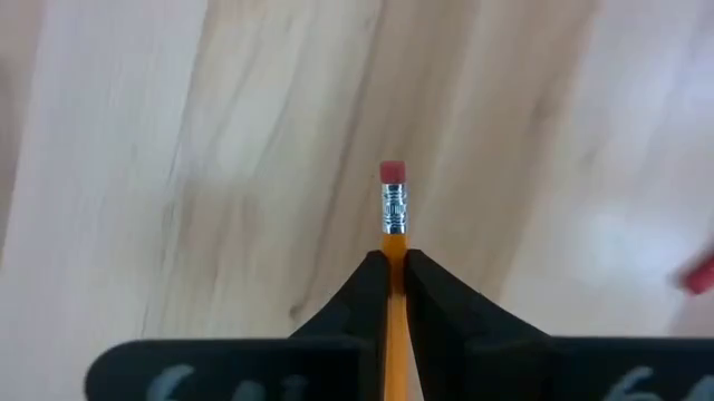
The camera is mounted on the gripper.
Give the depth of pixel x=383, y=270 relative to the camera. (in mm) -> 91
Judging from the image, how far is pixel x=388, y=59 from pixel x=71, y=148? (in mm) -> 107
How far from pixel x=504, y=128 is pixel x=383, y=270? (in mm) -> 78
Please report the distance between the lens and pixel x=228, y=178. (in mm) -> 122
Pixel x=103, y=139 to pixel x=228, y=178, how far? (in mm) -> 40
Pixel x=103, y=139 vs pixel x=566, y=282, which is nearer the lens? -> pixel x=103, y=139
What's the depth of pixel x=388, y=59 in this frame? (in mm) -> 124
